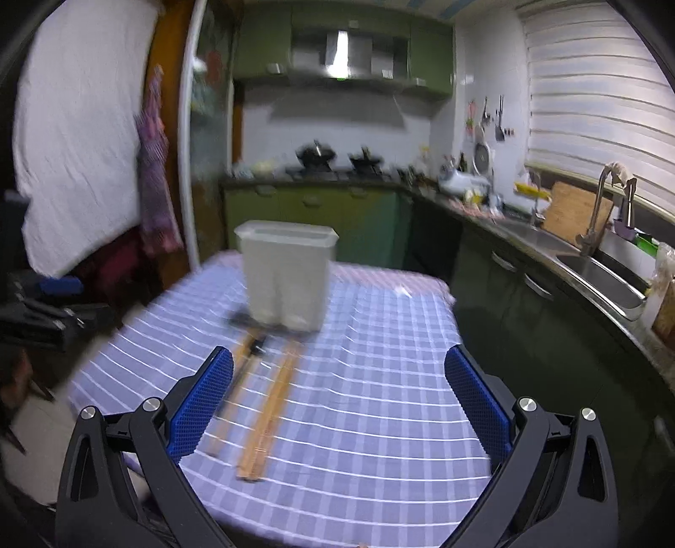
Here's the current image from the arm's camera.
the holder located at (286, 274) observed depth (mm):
383
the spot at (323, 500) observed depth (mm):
185
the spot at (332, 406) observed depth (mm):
296
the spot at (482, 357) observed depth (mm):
873
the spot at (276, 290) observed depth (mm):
402
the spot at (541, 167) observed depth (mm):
1046
